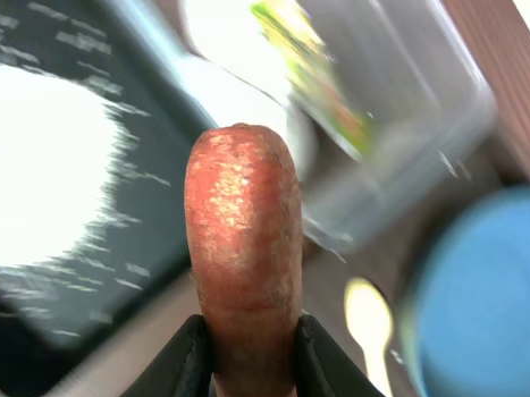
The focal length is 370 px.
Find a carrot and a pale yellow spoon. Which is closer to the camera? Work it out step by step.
Carrot: at (242, 186), depth ≈ 7.5 cm
Pale yellow spoon: at (369, 317), depth ≈ 29.2 cm
Compare the depths: 7.5 < 29.2
Answer: carrot
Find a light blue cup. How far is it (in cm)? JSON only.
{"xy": [502, 323], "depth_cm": 32.0}
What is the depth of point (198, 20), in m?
0.248
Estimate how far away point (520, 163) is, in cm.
32.0
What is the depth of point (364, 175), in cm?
23.4
